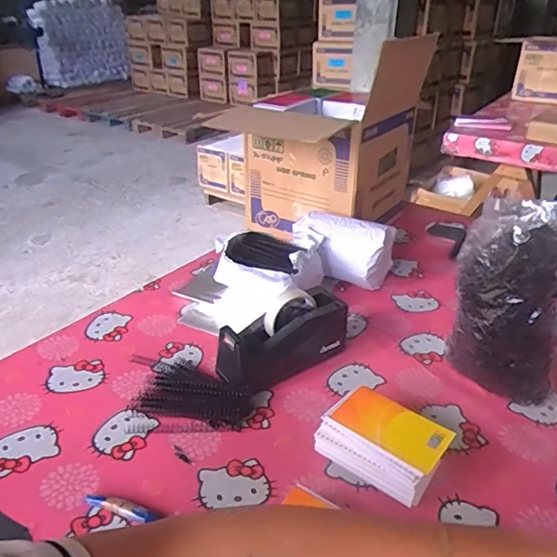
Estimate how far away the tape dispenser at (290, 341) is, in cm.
75.1
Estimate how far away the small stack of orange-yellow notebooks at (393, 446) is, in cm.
60.0
